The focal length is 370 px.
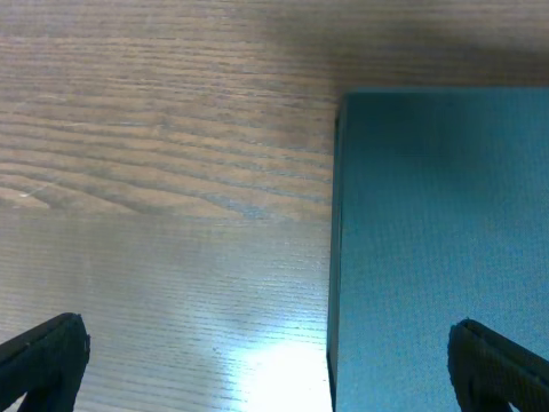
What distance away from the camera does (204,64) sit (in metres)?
0.29

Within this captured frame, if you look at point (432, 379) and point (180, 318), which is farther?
point (180, 318)

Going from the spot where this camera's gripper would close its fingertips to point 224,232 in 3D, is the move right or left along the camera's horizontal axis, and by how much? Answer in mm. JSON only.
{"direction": "left", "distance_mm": 36}

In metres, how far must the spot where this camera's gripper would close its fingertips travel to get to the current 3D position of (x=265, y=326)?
0.20

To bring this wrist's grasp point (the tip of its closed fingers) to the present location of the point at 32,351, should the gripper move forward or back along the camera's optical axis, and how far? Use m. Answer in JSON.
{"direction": "back", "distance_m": 0.022}

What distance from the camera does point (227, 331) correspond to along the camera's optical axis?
0.29m

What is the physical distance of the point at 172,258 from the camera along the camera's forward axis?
11.49 inches

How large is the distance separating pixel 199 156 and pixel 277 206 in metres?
0.07

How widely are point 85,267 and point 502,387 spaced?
300 millimetres

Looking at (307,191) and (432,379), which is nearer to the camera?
(432,379)

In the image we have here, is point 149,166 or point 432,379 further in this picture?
point 149,166

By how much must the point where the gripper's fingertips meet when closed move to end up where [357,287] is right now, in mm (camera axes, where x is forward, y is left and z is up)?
(104, -47, -10)

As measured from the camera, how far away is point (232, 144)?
288 millimetres

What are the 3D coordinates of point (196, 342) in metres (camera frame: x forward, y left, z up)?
(0.290, 0.062, -0.107)

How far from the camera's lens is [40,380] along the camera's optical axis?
0.08 metres

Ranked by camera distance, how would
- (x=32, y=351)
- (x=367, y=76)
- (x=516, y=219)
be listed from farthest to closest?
(x=367, y=76)
(x=516, y=219)
(x=32, y=351)

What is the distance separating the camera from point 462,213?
195 millimetres

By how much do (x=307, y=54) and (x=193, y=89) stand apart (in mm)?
92

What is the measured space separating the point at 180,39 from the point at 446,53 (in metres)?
0.20

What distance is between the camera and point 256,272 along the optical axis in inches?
11.26

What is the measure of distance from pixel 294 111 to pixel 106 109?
0.496ft

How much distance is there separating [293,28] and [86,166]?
0.20 metres

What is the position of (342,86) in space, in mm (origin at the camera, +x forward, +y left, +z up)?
(280, -51, 90)

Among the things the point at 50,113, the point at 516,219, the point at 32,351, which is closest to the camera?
the point at 32,351

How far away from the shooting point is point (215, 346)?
0.29 meters

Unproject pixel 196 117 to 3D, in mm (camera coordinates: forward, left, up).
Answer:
(290, 62, 70)

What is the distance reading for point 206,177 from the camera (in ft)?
0.95
